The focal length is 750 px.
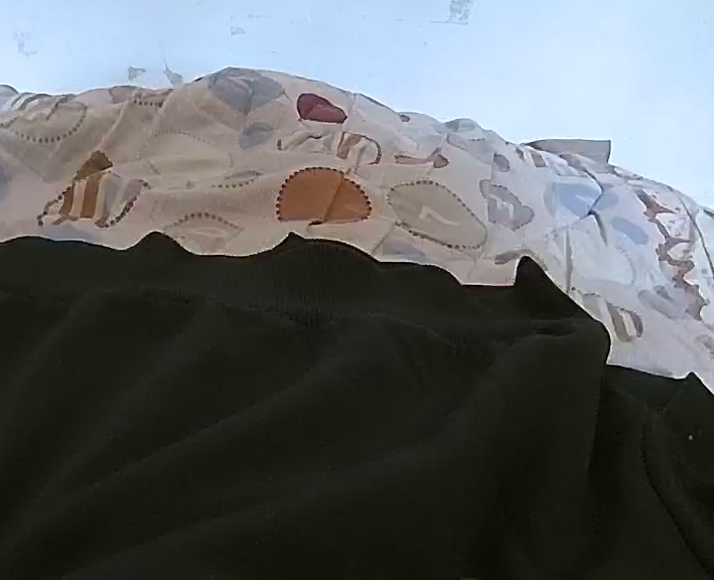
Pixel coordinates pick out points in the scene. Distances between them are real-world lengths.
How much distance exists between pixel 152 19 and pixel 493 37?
0.65m

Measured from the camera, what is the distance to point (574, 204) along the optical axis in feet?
1.91

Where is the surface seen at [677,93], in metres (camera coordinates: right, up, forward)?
(0.663, 0.415, 1.398)

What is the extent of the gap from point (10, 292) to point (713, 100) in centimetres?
148.1

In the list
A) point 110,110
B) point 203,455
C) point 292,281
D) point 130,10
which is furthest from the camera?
point 130,10

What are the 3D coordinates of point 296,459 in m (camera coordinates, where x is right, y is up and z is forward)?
(-0.015, -0.042, 0.182)

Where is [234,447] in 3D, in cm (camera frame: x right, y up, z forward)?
(-3.0, -3.9, 18.0)

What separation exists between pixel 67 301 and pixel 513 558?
211 mm

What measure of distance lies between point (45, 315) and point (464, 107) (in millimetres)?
1228

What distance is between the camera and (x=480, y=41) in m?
1.38

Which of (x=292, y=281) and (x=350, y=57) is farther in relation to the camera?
(x=350, y=57)

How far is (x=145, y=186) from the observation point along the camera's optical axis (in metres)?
0.49

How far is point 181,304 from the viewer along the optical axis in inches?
11.62

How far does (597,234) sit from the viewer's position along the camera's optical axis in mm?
540

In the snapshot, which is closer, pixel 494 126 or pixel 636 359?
pixel 636 359

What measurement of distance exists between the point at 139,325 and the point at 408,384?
0.11m

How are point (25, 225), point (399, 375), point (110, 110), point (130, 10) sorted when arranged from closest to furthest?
1. point (399, 375)
2. point (25, 225)
3. point (110, 110)
4. point (130, 10)

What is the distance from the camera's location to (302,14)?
1.36 metres

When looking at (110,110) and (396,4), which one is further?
(396,4)

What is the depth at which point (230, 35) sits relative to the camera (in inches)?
53.95

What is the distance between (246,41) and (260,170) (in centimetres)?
95.6

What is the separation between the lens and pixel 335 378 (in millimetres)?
217

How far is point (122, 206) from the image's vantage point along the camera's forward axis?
0.46m
